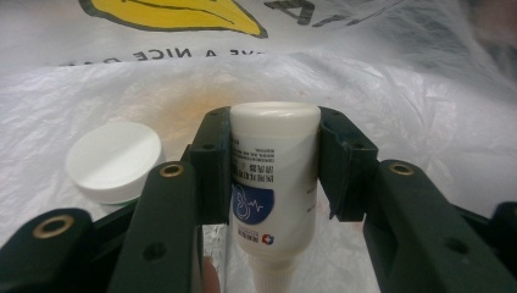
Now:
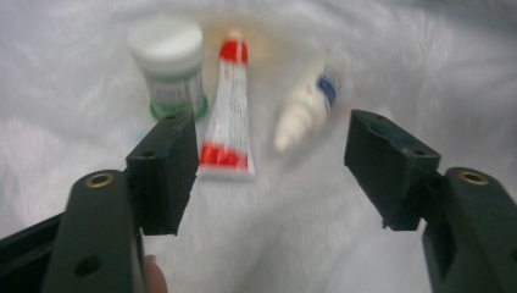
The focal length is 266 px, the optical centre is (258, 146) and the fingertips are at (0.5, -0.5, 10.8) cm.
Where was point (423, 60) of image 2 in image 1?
[426, 136]
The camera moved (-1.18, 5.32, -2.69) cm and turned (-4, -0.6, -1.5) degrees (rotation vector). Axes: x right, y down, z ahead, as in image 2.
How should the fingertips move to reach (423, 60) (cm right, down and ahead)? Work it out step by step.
Same point in image 1: (426, 136)
Lens distortion: small
With the camera's turn undone = (426, 136) rotated by (4, 0.6, 1.5) degrees = (431, 122)
Disparity in y = 122 − 60 = 62 px
Pixels from centre = 122 − 146 = -24 px
Depth = (focal length × move down − pixels from centre × move ahead) ÷ disparity = (266 × 5.32 − (-24) × (-2.69)) ÷ 62 = (1415.12 − 64.56) ÷ 62 = 1350.56 ÷ 62 = 21.8 cm
Right of the camera ≈ 13.6 cm
Down from the camera ≈ -7.2 cm
Offset = (right, down, depth) − fingertips = (13.6, -7.2, 21.8) − (0.5, -0.5, 10.8) = (13.1, -6.7, 11.0) cm
Between the fingers? no
